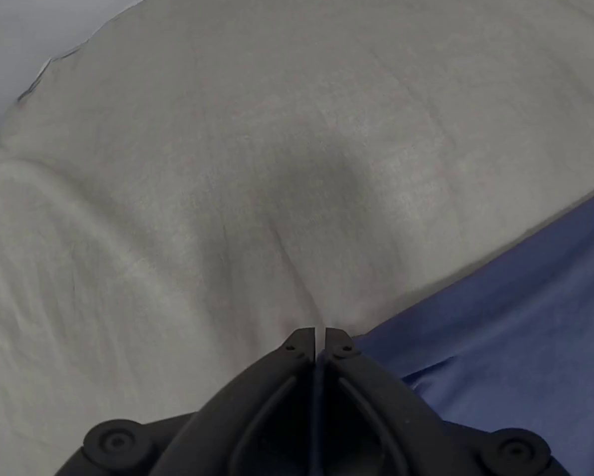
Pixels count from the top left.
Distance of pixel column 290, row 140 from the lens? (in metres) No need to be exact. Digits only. 0.17
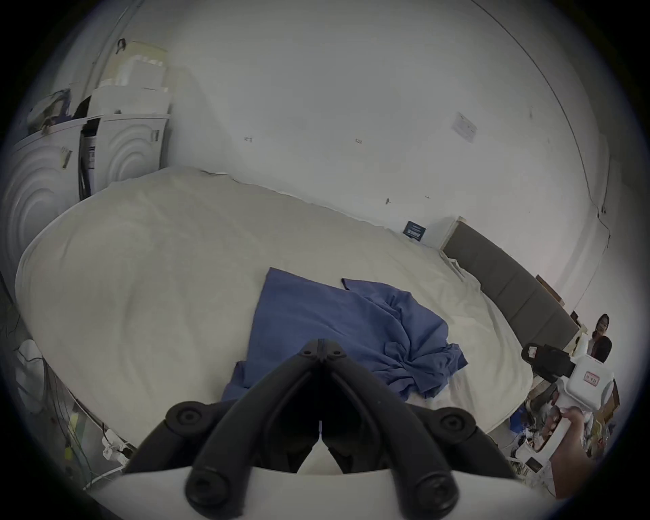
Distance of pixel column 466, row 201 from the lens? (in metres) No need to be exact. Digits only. 1.22
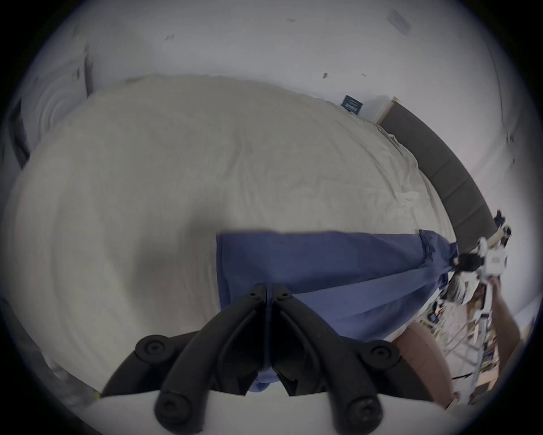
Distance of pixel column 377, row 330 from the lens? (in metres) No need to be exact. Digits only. 0.17
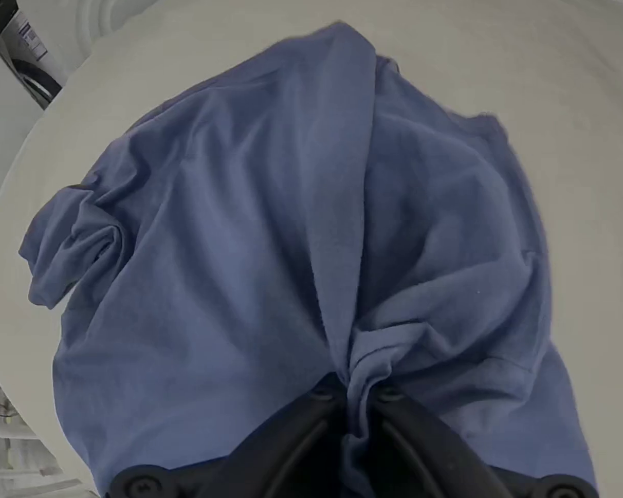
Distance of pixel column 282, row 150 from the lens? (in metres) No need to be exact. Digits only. 0.16
